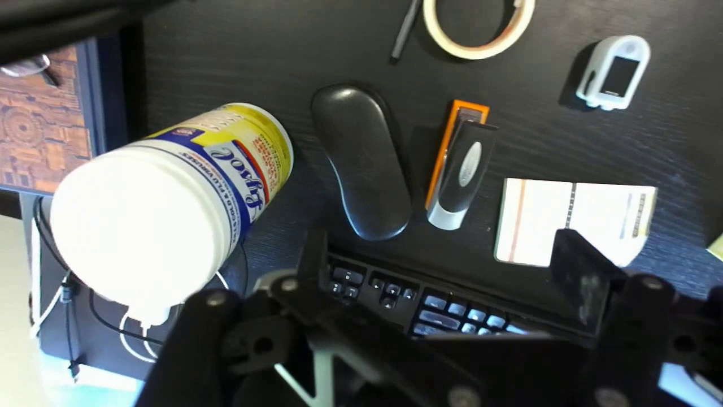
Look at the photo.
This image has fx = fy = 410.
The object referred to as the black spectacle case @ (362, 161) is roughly 6.3 inches long.
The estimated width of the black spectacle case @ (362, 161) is 2.6 inches.
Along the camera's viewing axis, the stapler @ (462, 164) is 14.1 inches out.
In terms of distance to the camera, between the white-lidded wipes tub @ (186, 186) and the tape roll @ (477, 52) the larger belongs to the tape roll.
